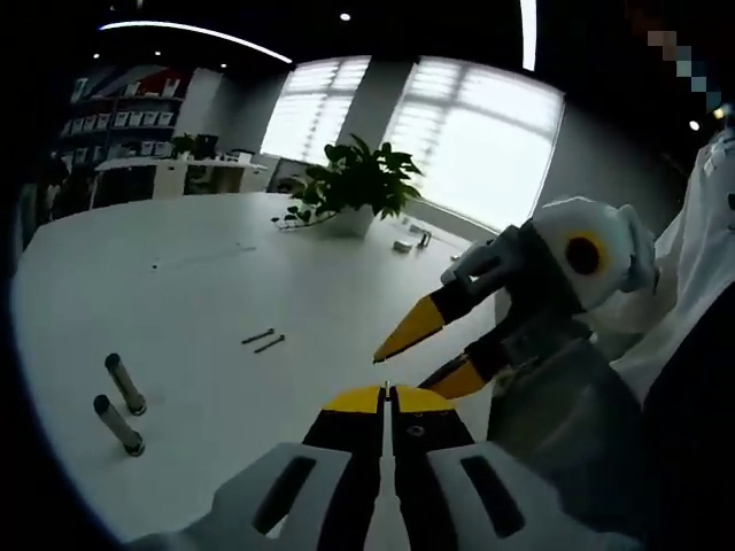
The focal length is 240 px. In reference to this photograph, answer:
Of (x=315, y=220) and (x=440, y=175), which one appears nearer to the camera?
(x=315, y=220)

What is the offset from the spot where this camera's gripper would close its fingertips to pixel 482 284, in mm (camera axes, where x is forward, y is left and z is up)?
(28, -58, 56)

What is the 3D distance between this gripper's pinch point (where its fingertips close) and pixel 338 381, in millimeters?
177

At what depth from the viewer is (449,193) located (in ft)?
7.53

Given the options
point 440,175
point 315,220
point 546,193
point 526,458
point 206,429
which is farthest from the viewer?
point 440,175

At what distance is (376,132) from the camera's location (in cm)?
241.2

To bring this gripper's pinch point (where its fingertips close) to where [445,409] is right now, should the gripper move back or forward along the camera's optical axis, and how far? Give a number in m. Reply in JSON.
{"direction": "back", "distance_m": 0.034}

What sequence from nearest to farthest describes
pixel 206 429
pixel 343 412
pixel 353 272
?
pixel 343 412, pixel 206 429, pixel 353 272

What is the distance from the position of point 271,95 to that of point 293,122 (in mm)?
1071

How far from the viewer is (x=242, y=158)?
2.84 meters

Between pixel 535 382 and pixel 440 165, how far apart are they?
7.954ft

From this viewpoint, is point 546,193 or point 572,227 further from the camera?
point 546,193

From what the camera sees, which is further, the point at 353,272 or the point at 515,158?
the point at 515,158

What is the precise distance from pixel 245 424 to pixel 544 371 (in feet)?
1.19

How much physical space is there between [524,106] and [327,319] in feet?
8.97

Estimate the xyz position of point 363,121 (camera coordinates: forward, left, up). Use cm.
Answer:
(242.9, 24.0, 189.2)

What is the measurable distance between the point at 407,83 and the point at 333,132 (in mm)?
1167

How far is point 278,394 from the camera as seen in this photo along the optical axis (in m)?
0.22

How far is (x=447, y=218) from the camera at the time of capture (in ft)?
7.61

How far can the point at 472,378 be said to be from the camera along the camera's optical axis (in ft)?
0.42

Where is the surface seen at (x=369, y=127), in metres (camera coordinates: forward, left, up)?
(2.427, 0.169, 1.777)

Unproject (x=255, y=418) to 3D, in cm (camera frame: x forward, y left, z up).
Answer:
(18.6, 12.5, -13.5)

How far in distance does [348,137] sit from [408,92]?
2.985 feet

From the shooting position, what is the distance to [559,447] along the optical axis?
16.3 cm

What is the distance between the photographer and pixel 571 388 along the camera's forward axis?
0.680 feet

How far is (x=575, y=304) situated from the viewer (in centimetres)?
12.4

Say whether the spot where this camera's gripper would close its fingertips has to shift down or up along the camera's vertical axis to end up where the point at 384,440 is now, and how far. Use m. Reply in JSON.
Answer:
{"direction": "down", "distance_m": 0.107}
